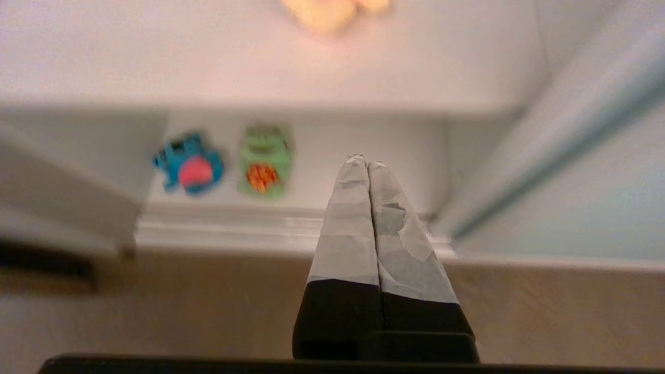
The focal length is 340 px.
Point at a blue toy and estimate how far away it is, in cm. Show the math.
Position in the image: (190, 162)
Edges: (166, 175), (218, 153)
Size in the image = sqrt((218 - 166)^2 + (175 - 153)^2) = 56 px
Physical size: about 12.9 cm
Depth = focal length * physical size / size in the image = 340 * 12.9 / 56 = 78.3 cm
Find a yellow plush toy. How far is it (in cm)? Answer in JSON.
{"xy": [324, 16], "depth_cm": 38.7}
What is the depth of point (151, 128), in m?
0.828
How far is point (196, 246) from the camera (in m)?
0.802
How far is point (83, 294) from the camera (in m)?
0.813
